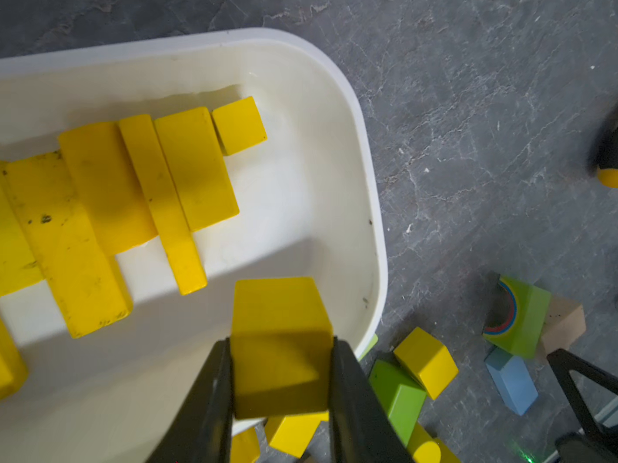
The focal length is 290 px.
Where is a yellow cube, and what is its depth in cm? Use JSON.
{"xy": [279, 311], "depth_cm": 9.4}
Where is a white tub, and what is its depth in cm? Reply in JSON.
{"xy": [354, 121], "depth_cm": 14.2}
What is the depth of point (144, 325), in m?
0.178
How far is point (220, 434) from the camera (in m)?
0.074
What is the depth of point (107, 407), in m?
0.162
